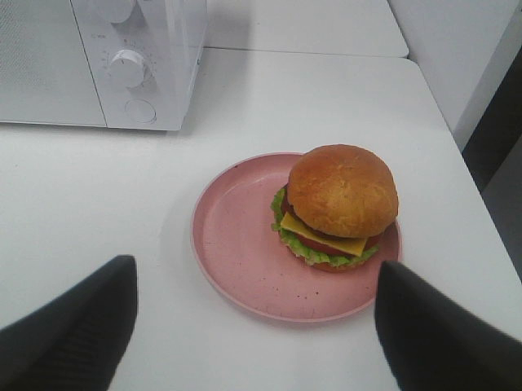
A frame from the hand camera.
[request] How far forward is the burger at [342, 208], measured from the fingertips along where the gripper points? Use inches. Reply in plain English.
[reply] The remaining forward travel before the fingers are even with the burger at [342, 208] is 8.1 inches.
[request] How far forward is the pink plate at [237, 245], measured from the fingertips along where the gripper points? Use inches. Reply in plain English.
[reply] The remaining forward travel before the fingers are even with the pink plate at [237, 245] is 9.9 inches.
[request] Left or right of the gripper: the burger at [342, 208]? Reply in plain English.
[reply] From the hand's current position, the burger at [342, 208] is to the right.
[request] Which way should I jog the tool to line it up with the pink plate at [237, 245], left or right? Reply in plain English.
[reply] Measured against the claw, the pink plate at [237, 245] lies left.
